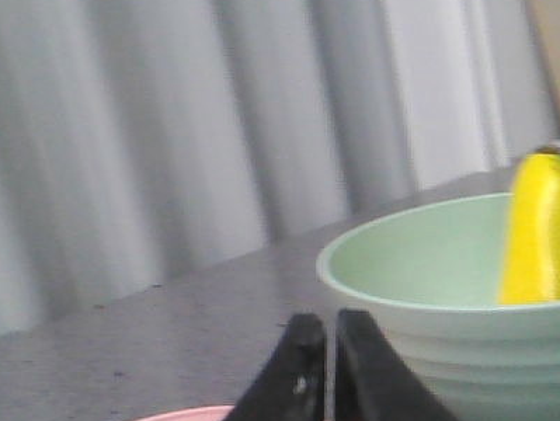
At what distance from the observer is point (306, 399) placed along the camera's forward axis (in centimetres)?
8.4

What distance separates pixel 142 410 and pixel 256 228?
0.41 meters

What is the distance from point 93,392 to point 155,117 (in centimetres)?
35.3

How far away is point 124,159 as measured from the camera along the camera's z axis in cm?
74.9

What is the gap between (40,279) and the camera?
0.72m

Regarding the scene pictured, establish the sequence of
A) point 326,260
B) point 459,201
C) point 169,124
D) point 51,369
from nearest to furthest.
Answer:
point 326,260, point 459,201, point 51,369, point 169,124

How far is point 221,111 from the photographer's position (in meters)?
0.80

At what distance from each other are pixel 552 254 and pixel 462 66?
2.155 ft

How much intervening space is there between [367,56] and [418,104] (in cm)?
11.8

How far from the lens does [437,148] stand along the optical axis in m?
0.99

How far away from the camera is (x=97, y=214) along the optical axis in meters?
0.74

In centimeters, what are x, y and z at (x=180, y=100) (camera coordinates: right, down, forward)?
(-11.0, -12.2, 77.4)

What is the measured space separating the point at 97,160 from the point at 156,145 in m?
0.07

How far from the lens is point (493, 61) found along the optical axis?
99.2 cm

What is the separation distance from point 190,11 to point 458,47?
0.41 metres

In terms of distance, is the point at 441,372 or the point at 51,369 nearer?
the point at 441,372

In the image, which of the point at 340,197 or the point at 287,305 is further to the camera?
the point at 340,197

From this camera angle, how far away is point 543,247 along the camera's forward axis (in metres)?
0.38

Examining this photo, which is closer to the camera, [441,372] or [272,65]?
[441,372]

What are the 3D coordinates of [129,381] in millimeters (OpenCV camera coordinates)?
(-105, 120, 501)

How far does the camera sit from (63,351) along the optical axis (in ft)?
1.89

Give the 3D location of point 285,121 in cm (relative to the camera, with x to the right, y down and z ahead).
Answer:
(0.7, -11.0, 84.8)

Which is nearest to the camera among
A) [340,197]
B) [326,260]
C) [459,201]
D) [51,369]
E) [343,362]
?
[343,362]
